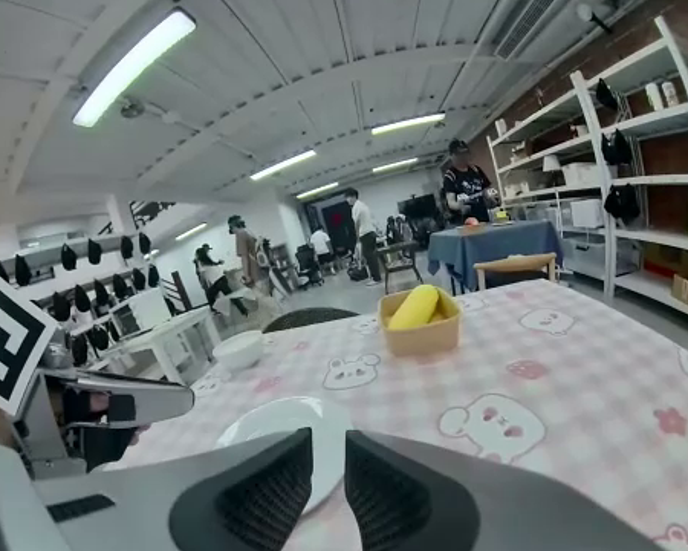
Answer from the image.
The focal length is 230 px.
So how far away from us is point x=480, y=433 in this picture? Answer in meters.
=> The camera is 0.15 m from point x=480, y=433.
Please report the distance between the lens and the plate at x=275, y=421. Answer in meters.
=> Estimated at 0.22 m.
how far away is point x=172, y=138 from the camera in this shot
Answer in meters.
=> Roughly 2.53 m.
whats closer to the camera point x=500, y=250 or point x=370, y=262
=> Point x=500, y=250 is the nearer one.
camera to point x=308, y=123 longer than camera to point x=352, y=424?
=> Yes
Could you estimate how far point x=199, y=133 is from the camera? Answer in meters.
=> About 2.70 m.
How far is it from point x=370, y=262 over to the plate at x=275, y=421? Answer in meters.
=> roughly 4.10 m
